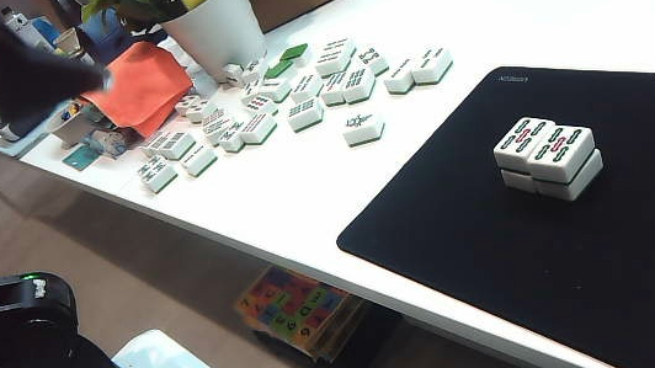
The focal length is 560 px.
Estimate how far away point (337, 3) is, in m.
1.019
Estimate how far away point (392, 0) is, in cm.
91.1
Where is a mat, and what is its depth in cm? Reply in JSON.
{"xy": [578, 257], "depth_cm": 41.2}
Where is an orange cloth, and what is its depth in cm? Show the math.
Position in the image: (142, 80)
Edge pixels: (112, 122), (170, 53)
Apparent size = √((170 − 112)² + (122 − 53)²) = 90 px
Physical size ≈ 16.3 cm
Depth = focal length × physical size / apparent size = 560 × 16.3 / 90 = 101.4 cm
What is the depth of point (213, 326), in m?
1.820
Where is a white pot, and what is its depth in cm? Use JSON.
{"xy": [213, 24], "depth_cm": 91.5}
